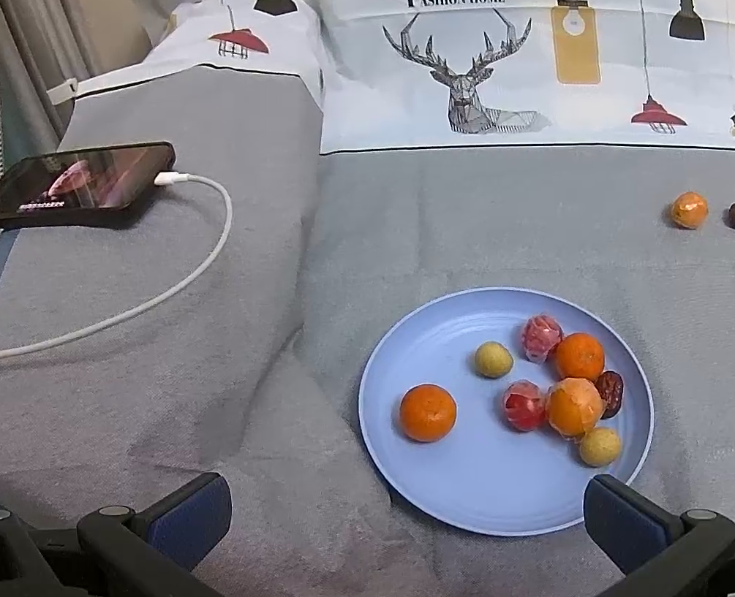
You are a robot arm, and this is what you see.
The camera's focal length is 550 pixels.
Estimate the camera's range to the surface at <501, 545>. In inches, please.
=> It's about 11.7 inches away.
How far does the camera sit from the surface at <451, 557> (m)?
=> Looks like 0.297 metres.
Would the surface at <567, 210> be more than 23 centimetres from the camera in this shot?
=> Yep.
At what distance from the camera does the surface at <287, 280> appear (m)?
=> Maybe 0.371 metres.
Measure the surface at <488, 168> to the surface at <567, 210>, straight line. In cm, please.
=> Estimated: 10.4 centimetres.
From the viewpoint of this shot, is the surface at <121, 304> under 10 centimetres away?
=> Nope.
